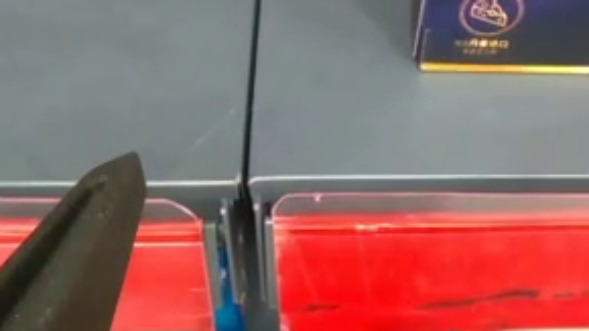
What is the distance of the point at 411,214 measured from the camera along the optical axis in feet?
0.588

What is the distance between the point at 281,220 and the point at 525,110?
81 mm

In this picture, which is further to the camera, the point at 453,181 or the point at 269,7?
the point at 269,7

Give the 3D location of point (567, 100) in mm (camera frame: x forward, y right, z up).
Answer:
(197, 84, 20)

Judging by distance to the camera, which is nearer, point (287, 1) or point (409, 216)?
point (409, 216)

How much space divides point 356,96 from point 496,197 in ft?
0.174

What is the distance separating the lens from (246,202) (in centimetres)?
19.4

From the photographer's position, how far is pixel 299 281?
0.187 metres

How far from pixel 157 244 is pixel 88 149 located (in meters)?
0.036

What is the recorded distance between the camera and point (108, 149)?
197mm

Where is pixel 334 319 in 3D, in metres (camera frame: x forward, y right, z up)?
(0.192, 0.012, -0.045)

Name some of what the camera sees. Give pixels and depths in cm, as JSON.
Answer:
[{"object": "red strip", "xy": [525, 273], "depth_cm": 18.3}]

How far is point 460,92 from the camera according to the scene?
0.660 ft

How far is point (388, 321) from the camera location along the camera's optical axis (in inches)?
7.57

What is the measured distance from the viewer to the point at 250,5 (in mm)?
228

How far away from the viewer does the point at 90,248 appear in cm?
10.0

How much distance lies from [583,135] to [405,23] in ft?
0.227
